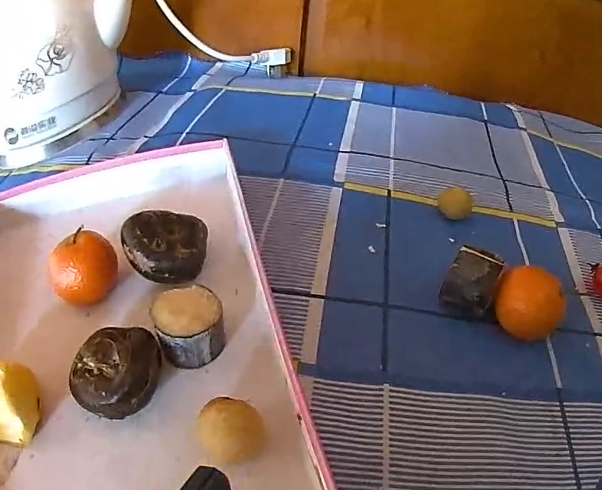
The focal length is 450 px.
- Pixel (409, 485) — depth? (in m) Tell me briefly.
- Depth: 0.165 m.
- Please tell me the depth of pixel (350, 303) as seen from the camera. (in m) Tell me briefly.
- Roughly 0.244 m.
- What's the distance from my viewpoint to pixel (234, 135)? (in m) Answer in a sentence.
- I'd estimate 0.376 m.
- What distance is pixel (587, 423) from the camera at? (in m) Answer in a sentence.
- Pixel (587, 423) sits about 0.184 m away.
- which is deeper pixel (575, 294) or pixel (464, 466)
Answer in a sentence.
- Pixel (575, 294) is further away.
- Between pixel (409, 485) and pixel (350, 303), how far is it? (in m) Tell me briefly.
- Close to 0.106 m.
